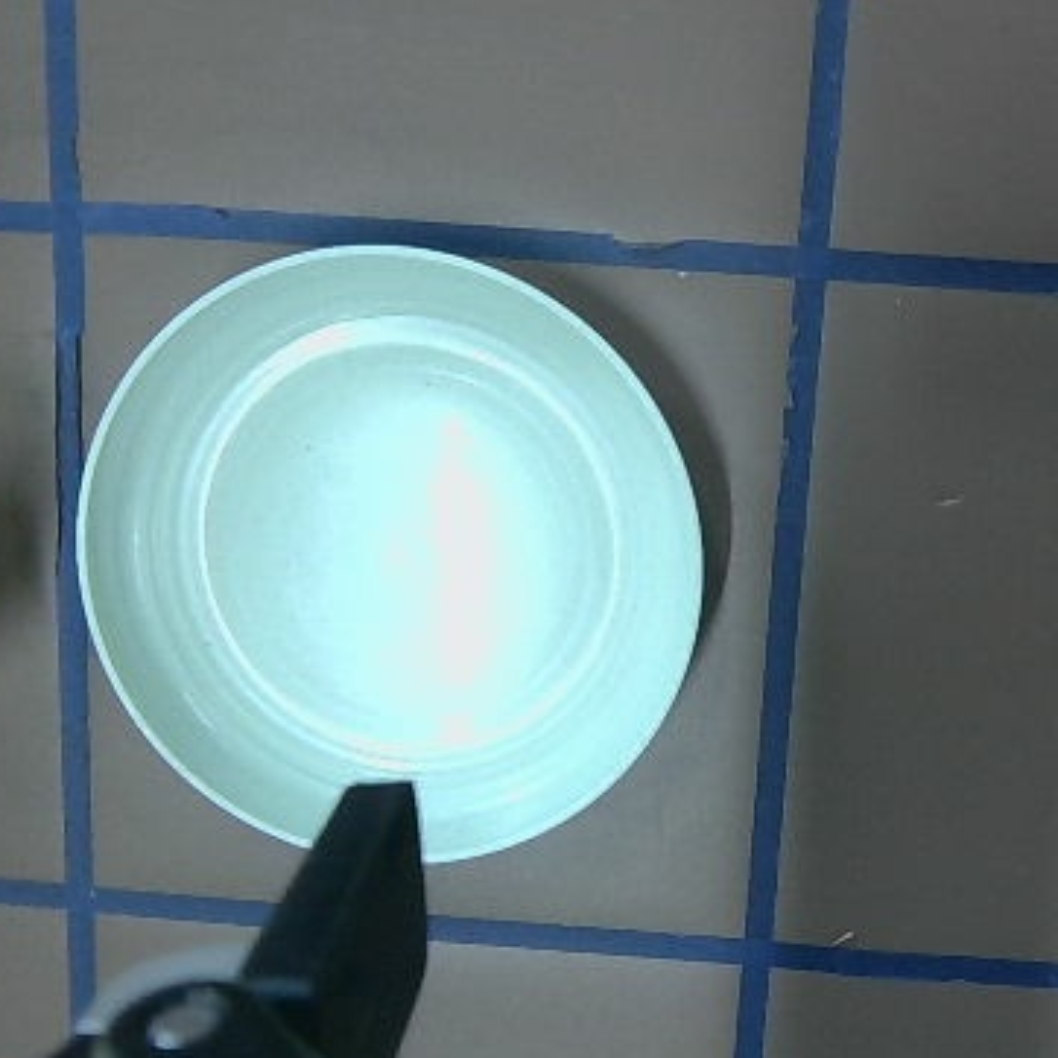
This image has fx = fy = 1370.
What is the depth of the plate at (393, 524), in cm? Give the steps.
Real size ≈ 19.4 cm
Edges: (80, 553), (699, 553)
Apparent size = 699 − 80 = 619 px
Depth = focal length × real size / apparent size = 1370 × 19.4 / 619 = 42.9 cm
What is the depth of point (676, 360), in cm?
43.5
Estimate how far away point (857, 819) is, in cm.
46.2
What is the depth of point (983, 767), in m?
0.457
